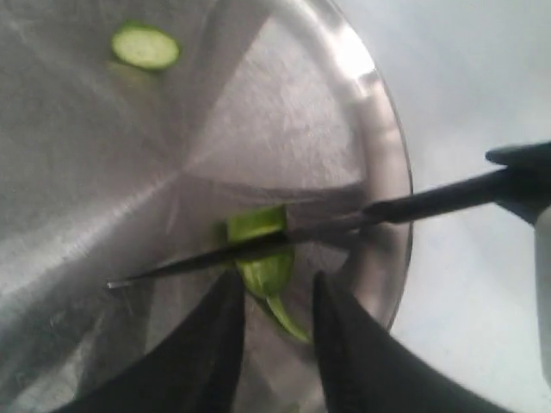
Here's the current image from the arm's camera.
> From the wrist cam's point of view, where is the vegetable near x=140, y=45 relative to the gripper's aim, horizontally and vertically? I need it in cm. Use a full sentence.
In the plane normal to the approach direction, the tool must move to align with the vegetable near x=140, y=45 by 5.5 centimeters to the left and 6.5 centimeters up.
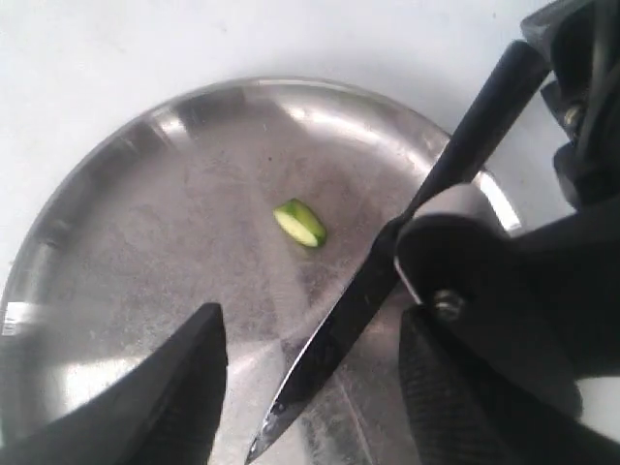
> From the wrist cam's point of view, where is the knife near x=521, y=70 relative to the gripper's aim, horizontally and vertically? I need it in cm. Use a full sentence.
In the plane normal to the approach direction, the tool must move to align with the knife near x=521, y=70 by 9.0 centimeters to the right and 5.6 centimeters up.
